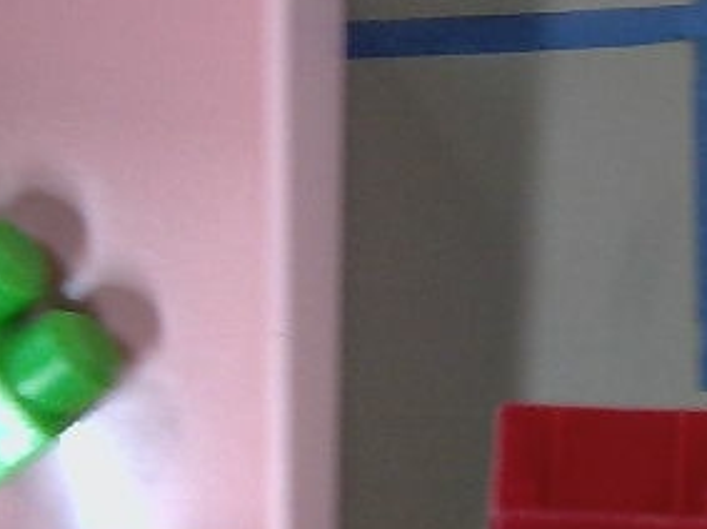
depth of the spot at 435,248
Maybe 32.7 centimetres.
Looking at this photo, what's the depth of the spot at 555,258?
32.2 centimetres or so.
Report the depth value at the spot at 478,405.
The depth is 33.4 centimetres.
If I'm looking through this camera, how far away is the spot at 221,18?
Somewhere near 32.4 centimetres.
